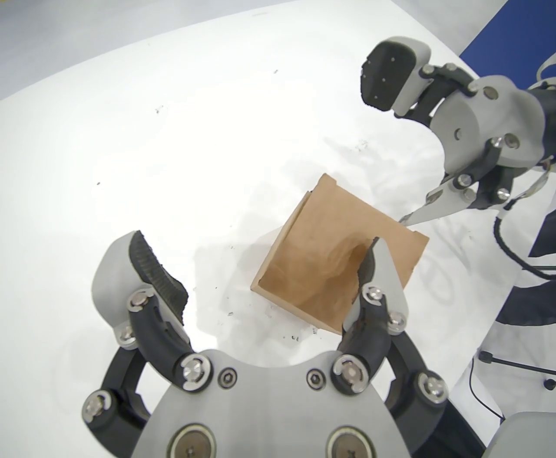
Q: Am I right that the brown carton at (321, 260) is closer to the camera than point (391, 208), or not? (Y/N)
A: Y.
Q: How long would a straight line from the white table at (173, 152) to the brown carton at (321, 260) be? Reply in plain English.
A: Best guess: 21 cm.
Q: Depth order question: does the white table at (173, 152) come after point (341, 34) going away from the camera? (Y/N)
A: N.
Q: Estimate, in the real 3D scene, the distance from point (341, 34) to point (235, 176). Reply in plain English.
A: Just about 36 cm.
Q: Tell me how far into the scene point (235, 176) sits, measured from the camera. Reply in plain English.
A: Around 24 cm.
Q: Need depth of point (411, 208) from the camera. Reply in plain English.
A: 27 cm, roughly.
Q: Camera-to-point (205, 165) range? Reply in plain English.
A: It's about 23 cm away.
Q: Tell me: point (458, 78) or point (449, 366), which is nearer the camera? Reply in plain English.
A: Point (458, 78) is nearer the lens.
